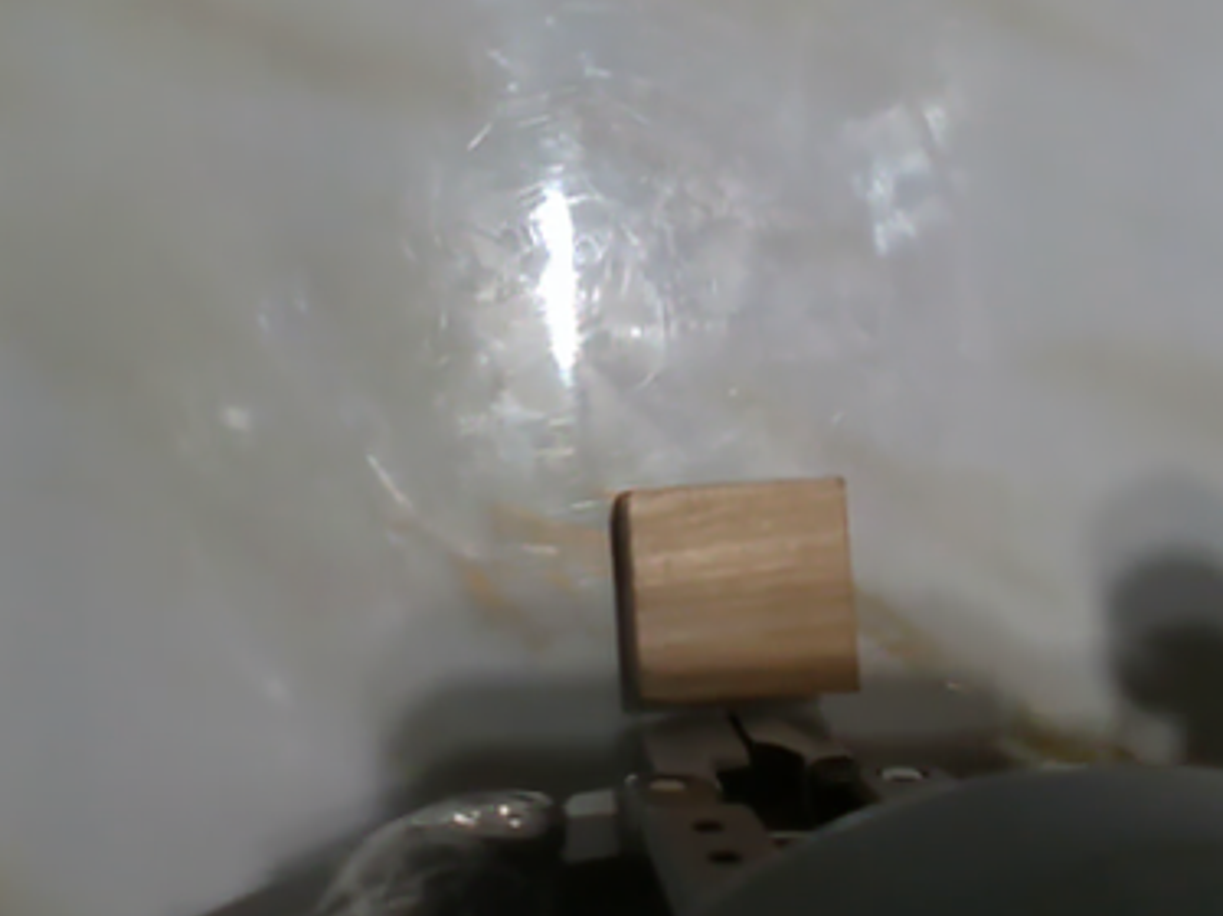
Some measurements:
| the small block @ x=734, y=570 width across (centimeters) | 3.2 |
